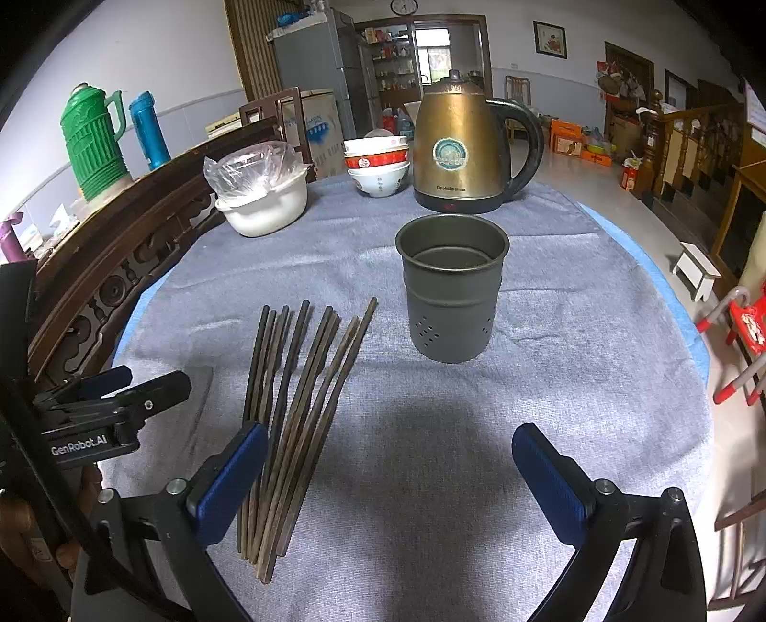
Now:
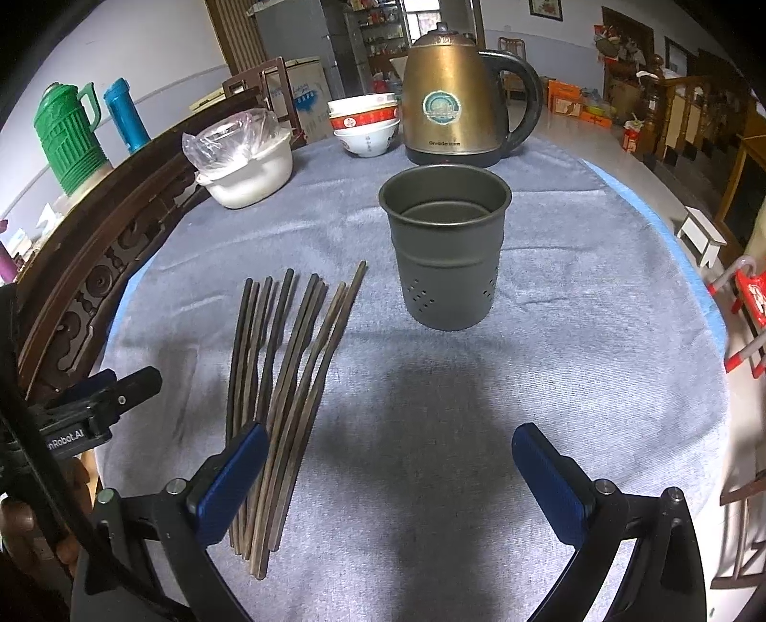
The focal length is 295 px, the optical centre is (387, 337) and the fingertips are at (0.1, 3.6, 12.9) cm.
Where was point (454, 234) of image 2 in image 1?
[459, 278]
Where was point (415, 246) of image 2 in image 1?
[424, 287]
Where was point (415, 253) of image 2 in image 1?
[424, 293]
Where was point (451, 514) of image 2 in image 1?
[450, 524]
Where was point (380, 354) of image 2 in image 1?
[388, 381]
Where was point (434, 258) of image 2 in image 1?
[441, 298]
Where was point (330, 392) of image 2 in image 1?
[341, 414]
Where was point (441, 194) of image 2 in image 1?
[448, 240]
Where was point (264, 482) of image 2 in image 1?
[276, 492]
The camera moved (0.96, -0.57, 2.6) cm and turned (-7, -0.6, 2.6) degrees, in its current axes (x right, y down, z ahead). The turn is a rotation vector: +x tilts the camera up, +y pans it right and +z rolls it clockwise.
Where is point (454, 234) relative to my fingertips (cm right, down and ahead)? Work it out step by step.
Same point in image 1: (459, 278)
Lens distortion: small
Without the rotation = (459, 278) rotated by (7, 0.6, -2.6) degrees = (461, 236)
Shift in x = 461 - 454 = 7 px, too small to triangulate
Depth ≈ 14.5 cm
Right of the camera ≈ 3.5 cm
Down from the camera ≈ -5.4 cm
From the fingertips = (right, down, depth) - fingertips = (3.5, -5.4, 14.5) - (0.1, 3.6, 12.9) = (3.4, -9.0, 1.6) cm
Would closing now pinch that exact spot? no
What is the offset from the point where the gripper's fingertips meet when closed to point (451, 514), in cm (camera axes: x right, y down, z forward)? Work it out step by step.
Same point in image 1: (450, 524)
Lens distortion: too large to triangulate
Depth ≈ 15.2 cm
Right of the camera ≈ 3.8 cm
Down from the camera ≈ 10.7 cm
From the fingertips = (right, down, depth) - fingertips = (3.8, 10.7, 15.2) - (0.1, 3.6, 12.9) = (3.7, 7.1, 2.3) cm
Would closing now pinch that exact spot? no
